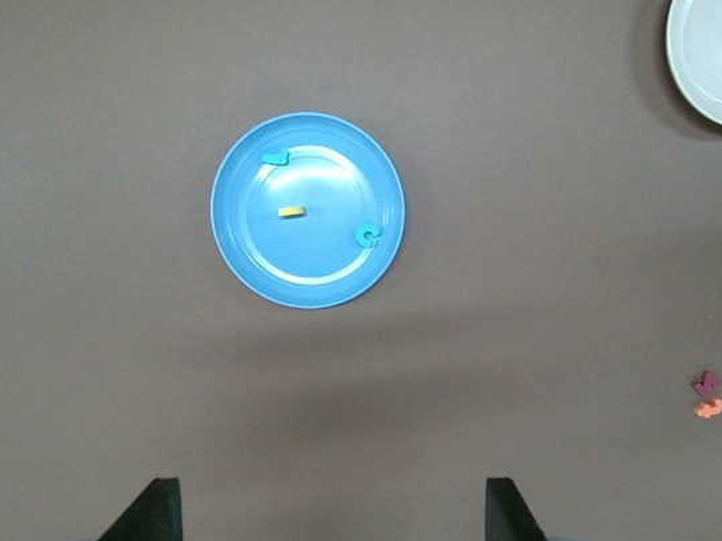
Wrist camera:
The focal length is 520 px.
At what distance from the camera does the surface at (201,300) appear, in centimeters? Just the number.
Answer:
55.9
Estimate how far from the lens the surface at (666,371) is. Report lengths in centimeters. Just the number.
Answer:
57.9
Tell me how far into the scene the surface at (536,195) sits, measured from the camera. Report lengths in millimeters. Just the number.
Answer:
554
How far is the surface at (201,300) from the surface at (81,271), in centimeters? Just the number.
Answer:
13.1
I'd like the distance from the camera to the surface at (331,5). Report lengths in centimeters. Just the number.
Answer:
52.9
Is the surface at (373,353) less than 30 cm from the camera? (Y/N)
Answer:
N
